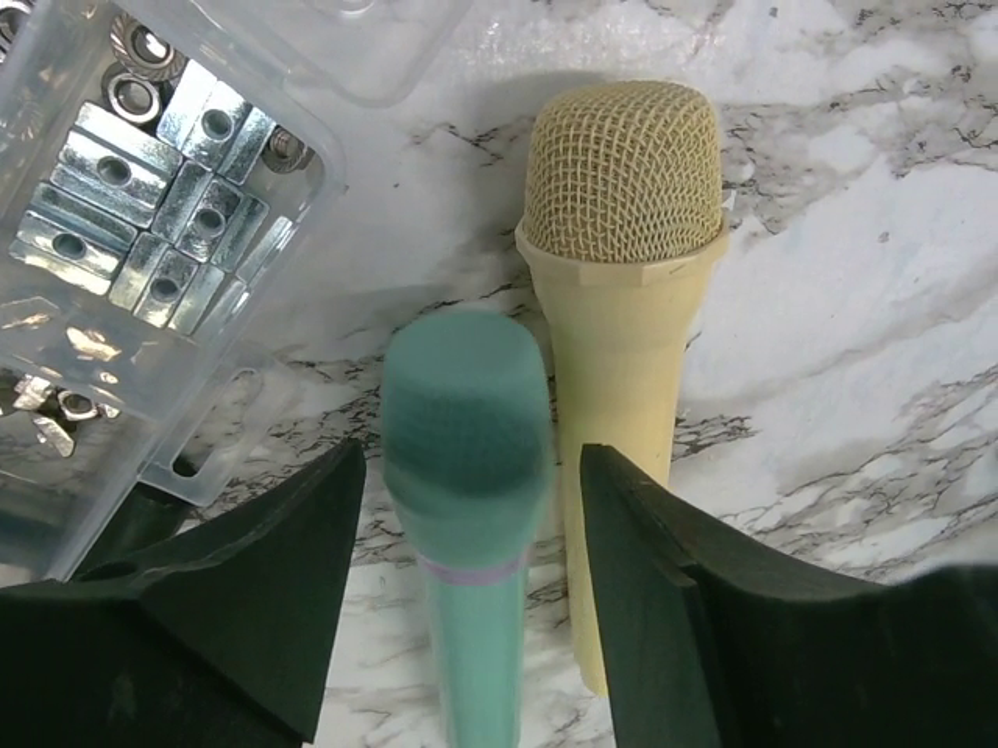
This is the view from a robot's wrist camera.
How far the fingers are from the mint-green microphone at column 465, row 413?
0.017 meters.
